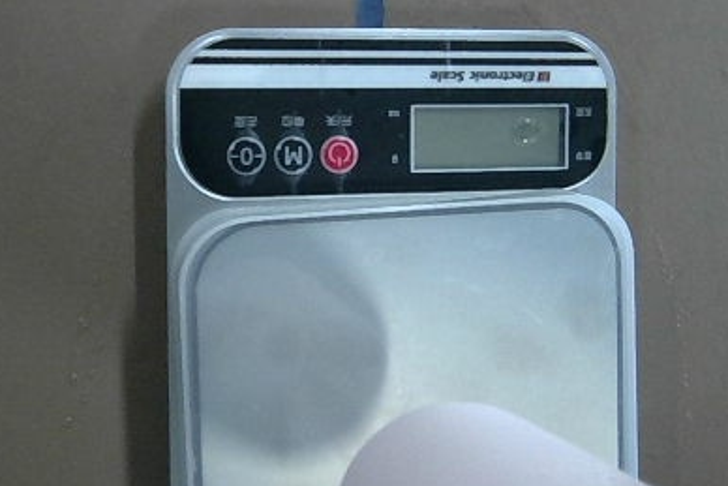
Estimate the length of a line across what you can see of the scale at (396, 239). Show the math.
Actual size ~ 14.5 cm
Edge pixels: (171, 336), (632, 330)
Size in the image = sqrt((632 - 171)**2 + (336 - 330)**2) = 461 px
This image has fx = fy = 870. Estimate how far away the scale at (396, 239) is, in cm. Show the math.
Depth = focal length * actual size / size in the image = 870 * 14.5 / 461 = 27.4 cm
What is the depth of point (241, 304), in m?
0.254
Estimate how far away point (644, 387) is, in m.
0.320
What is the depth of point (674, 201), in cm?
31.9
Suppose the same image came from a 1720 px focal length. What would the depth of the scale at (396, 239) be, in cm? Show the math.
Depth = focal length * actual size / size in the image = 1720 * 14.5 / 461 = 54.1 cm
